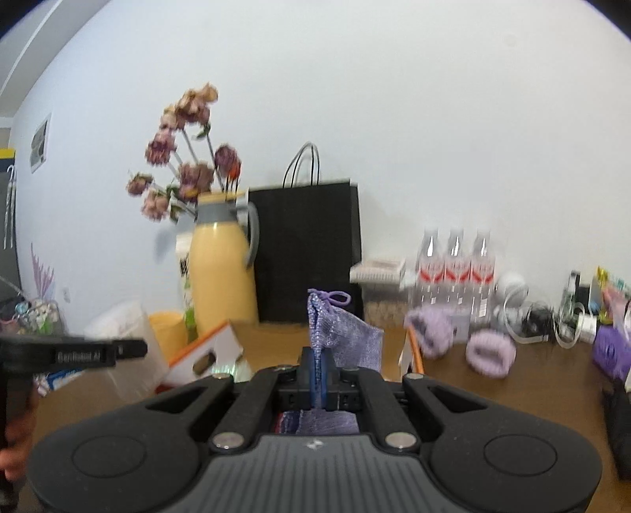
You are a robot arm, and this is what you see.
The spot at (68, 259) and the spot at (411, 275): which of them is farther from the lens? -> The spot at (68, 259).
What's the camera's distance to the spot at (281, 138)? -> 69.3 cm.
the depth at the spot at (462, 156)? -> 57.5 cm.
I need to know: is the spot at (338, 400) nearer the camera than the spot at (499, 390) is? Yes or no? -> Yes.
